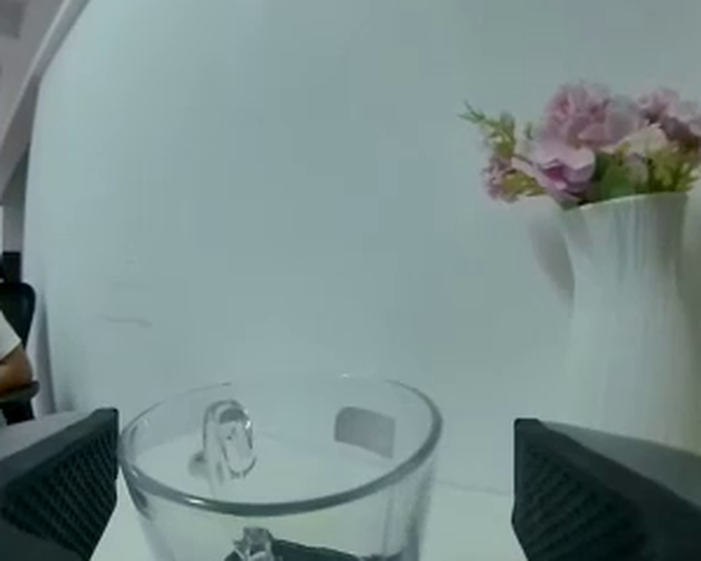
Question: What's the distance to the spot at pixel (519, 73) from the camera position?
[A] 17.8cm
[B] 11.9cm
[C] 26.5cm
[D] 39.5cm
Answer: C

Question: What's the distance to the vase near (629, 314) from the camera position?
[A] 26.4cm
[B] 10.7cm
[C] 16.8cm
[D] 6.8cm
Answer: C

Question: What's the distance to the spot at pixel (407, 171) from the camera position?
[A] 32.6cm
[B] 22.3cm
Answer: A

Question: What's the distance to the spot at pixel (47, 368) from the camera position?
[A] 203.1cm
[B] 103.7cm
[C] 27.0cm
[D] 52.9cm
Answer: B

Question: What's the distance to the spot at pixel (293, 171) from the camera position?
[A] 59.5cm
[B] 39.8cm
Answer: B

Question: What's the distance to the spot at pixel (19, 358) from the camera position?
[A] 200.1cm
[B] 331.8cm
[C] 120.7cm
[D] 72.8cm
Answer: D

